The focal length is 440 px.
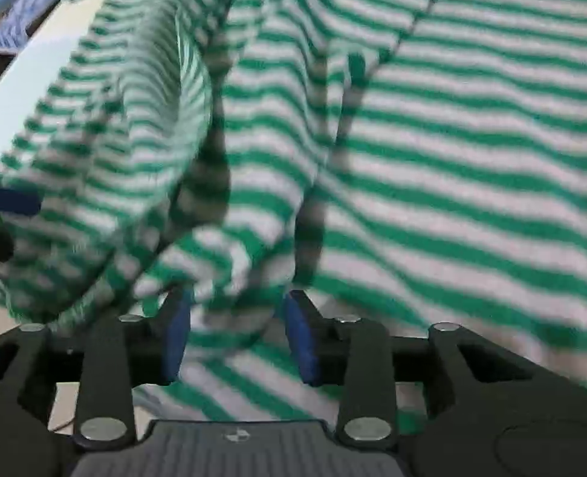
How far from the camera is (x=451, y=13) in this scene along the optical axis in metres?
0.219

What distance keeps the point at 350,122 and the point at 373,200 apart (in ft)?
0.148

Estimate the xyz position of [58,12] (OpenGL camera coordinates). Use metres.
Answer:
(-0.290, 0.281, -0.462)

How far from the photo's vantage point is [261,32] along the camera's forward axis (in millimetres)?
231

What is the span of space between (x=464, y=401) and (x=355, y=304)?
0.357ft

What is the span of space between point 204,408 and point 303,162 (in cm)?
11.1

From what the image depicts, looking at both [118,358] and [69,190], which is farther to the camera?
[69,190]

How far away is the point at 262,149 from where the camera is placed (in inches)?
7.64

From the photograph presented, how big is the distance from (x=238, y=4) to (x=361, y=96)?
0.384ft

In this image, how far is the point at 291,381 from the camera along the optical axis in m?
0.164

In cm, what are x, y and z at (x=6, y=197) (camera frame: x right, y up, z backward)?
(-17.0, 2.1, -23.1)

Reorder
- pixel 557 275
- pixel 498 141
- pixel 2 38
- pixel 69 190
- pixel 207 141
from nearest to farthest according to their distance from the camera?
pixel 557 275 < pixel 498 141 < pixel 207 141 < pixel 69 190 < pixel 2 38

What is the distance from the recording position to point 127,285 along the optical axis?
0.675ft

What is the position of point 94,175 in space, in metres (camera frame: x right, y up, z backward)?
(-0.125, 0.038, -0.266)

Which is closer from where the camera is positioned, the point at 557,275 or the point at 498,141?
the point at 557,275

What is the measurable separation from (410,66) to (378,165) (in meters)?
0.061

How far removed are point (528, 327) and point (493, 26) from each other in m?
0.155

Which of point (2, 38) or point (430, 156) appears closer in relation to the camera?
point (430, 156)

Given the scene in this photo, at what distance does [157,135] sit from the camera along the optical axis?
0.233 m

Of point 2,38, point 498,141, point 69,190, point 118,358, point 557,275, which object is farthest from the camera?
point 2,38

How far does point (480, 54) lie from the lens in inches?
7.96

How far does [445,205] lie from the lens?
7.08 inches

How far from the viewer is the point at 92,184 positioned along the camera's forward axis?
26.2 centimetres
